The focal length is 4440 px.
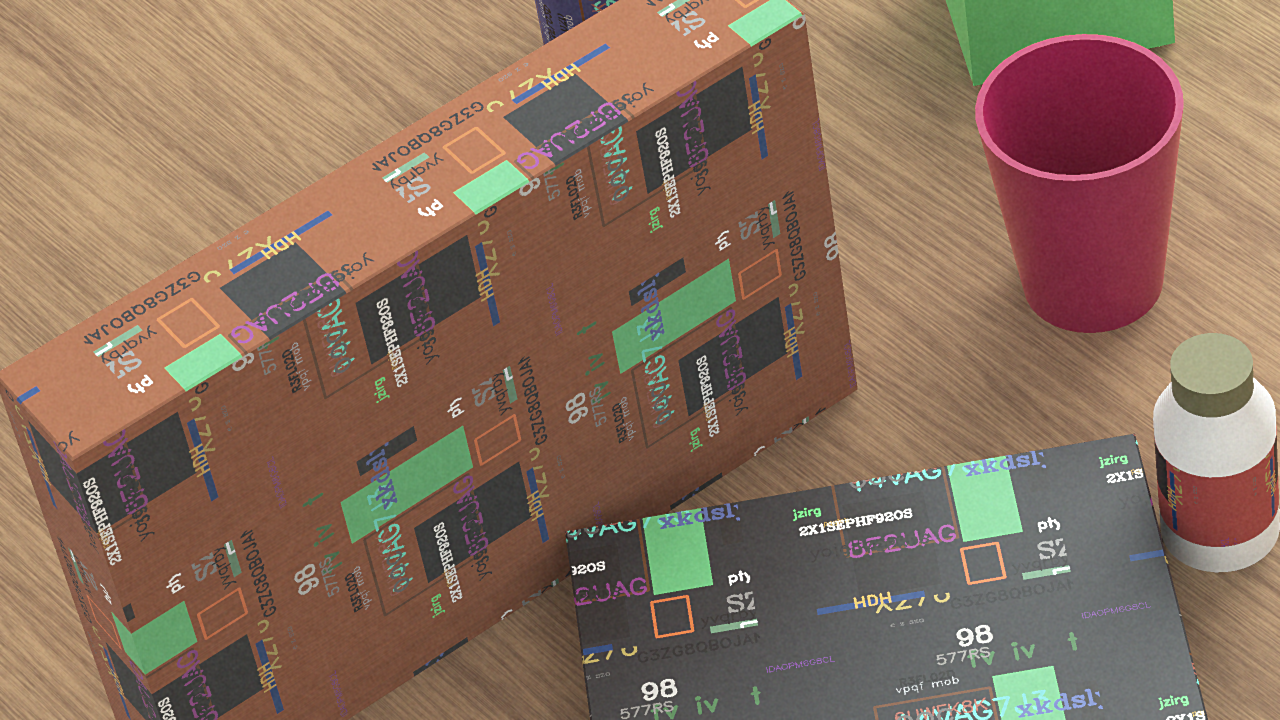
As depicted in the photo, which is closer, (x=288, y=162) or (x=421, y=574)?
(x=421, y=574)

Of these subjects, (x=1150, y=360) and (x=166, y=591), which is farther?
(x=1150, y=360)

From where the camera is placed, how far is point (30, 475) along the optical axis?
5.180ft

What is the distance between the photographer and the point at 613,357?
5.432 feet

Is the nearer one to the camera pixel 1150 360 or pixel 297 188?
pixel 1150 360

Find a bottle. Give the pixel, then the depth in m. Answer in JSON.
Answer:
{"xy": [1216, 457], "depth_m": 1.628}

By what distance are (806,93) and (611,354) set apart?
0.398ft

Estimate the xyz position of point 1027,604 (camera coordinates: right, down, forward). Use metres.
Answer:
(0.143, 0.090, 1.642)

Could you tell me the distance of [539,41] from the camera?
1.922m

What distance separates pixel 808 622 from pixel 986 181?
10.29 inches

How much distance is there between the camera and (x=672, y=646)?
5.414 ft

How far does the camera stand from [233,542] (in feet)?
5.196

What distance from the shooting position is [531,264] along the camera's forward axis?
5.240 feet

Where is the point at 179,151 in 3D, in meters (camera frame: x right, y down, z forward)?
(-0.198, -0.089, 1.905)

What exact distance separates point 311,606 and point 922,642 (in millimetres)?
225

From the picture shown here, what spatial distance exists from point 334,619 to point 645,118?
0.222m

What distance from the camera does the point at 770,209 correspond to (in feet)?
5.455

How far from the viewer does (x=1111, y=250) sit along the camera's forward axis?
67.82 inches
